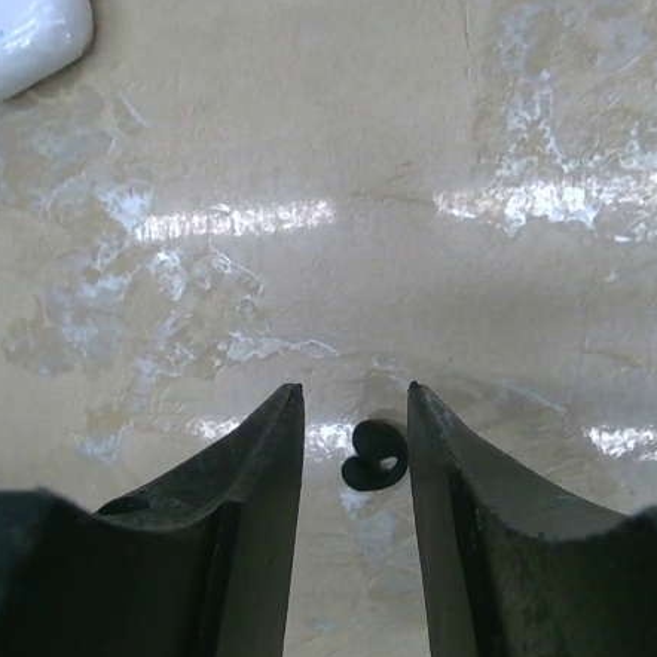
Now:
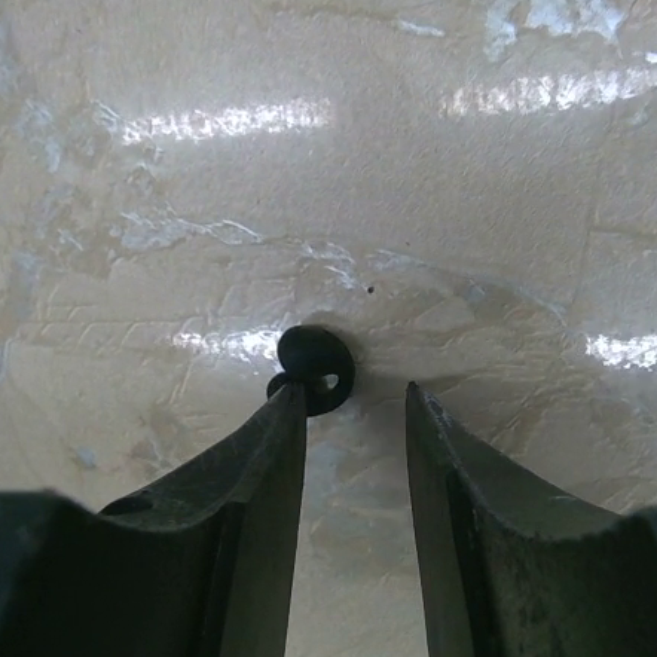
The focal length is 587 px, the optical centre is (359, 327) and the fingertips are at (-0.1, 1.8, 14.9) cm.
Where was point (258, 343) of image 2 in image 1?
[332, 433]
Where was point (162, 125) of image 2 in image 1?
[266, 269]
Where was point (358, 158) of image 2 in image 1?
[414, 297]
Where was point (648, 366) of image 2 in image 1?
[629, 451]
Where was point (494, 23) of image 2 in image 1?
[511, 211]
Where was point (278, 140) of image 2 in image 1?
[355, 284]
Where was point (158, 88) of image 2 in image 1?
[264, 244]
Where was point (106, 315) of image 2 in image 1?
[208, 410]
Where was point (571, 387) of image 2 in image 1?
[574, 467]
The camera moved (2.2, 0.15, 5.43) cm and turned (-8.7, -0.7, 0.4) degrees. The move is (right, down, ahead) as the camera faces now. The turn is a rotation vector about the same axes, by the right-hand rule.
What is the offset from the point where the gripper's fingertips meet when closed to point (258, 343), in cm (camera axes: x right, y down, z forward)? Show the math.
Match in image 1: (332, 433)
Lens distortion: small
Corrected for the turn = (332, 433) rotated by (8.7, 0.7, -0.4) degrees = (340, 343)
Disparity in x = 340 − 258 = 82 px
Pixels from centre = 340 − 359 = -19 px
Depth = (focal length × move right − pixels from centre × move ahead) ÷ disparity = (587 × 2.2 − (-19) × 5.43) ÷ 82 = (1291.4 − (-103.17)) ÷ 82 = 1394.57 ÷ 82 = 17.0 cm
Right of the camera = (x − centre x) × depth ÷ focal length = (258 − 359) × 17.0 ÷ 587 = -2.9 cm
Down from the camera = (y − centre y) × depth ÷ focal length = (343 − 327) × 17.0 ÷ 587 = 0.5 cm
Offset = (right, down, depth) − fingertips = (-2.9, 0.5, 17.0) − (-0.1, 1.8, 14.9) = (-2.8, -1.3, 2.1) cm
Is that point where the fingertips would close? no
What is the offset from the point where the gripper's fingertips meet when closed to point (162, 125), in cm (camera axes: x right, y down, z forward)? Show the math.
Match in image 1: (266, 269)
Lens distortion: small
Corrected for the turn = (266, 269) rotated by (8.7, 0.7, -0.4) degrees = (270, 178)
Disparity in x = 270 − 162 = 108 px
Pixels from centre = 270 − 359 = -89 px
Depth = (focal length × move right − pixels from centre × move ahead) ÷ disparity = (587 × 2.2 − (-89) × 5.43) ÷ 108 = (1291.4 − (-483.27)) ÷ 108 = 1774.67 ÷ 108 = 16.4 cm
Right of the camera = (x − centre x) × depth ÷ focal length = (162 − 359) × 16.4 ÷ 587 = -5.5 cm
Down from the camera = (y − centre y) × depth ÷ focal length = (125 − 327) × 16.4 ÷ 587 = -5.6 cm
Offset = (right, down, depth) − fingertips = (-5.5, -5.6, 16.4) − (-0.1, 1.8, 14.9) = (-5.4, -7.4, 1.5) cm
Is that point where the fingertips would close? no
